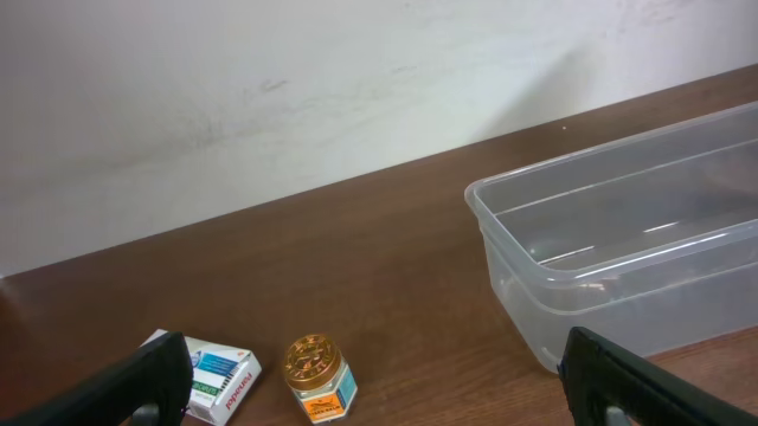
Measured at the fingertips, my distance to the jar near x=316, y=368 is 17.7 centimeters.
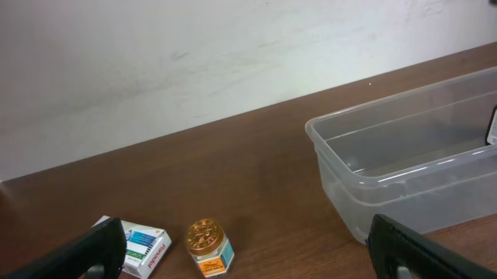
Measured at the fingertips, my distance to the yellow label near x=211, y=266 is 19.7 centimeters.
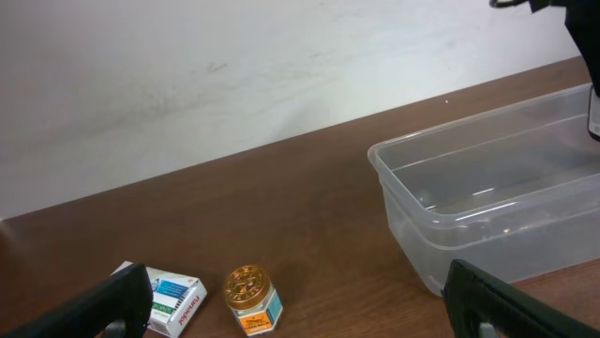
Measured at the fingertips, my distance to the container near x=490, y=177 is 33.4 centimeters.
